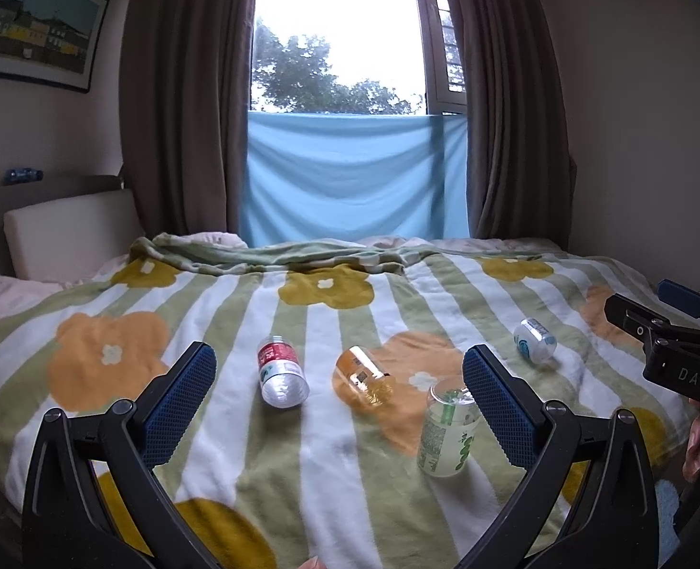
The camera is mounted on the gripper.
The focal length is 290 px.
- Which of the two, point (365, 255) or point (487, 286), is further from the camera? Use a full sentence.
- Ranking point (365, 255) and point (487, 286) by depth, the farther comes out as point (365, 255).
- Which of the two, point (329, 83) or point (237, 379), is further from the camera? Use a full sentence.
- Ranking point (329, 83) and point (237, 379) by depth, the farther comes out as point (329, 83).
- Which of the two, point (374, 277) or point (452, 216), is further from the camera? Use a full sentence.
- Ranking point (374, 277) and point (452, 216) by depth, the farther comes out as point (452, 216).
